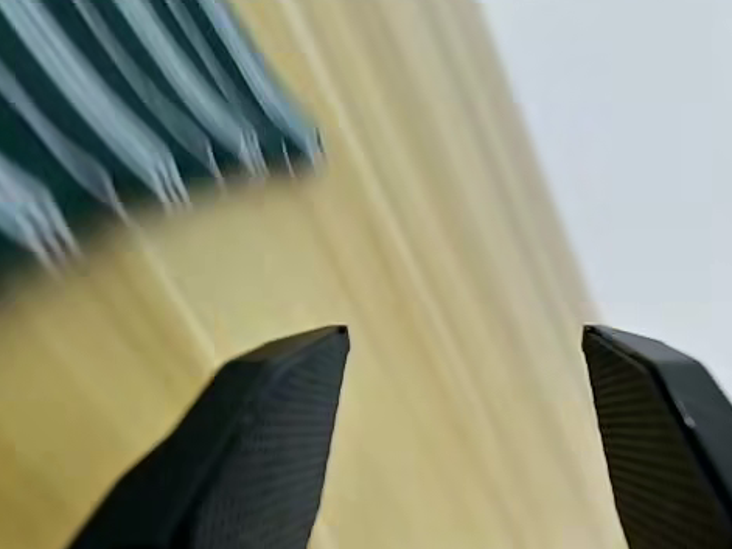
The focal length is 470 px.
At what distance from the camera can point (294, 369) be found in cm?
7.5

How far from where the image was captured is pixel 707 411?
2.25 inches

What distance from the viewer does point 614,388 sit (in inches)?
3.02

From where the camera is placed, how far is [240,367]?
0.074 m

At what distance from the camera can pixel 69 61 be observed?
14.6 cm

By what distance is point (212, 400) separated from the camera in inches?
2.67

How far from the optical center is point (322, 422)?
3.48 inches

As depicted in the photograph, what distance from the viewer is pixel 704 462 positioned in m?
0.052

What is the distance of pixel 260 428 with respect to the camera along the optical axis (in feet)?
0.211
